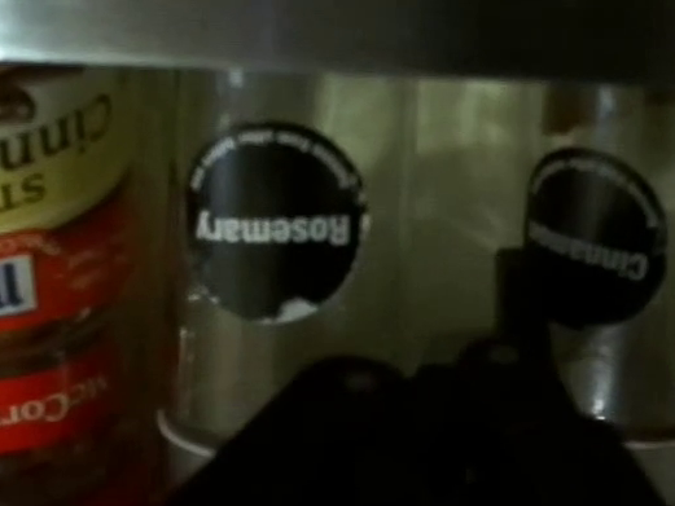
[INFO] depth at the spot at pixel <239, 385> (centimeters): 16
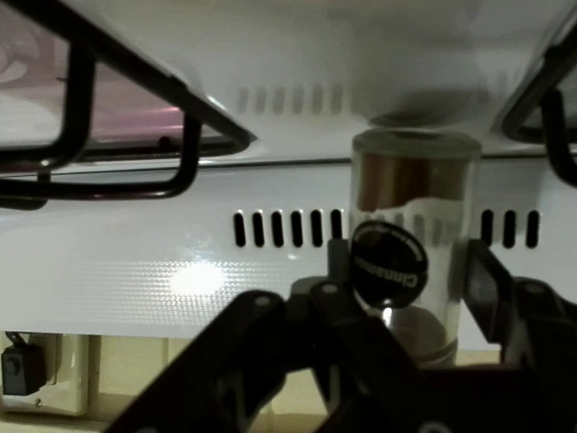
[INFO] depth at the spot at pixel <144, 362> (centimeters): 35
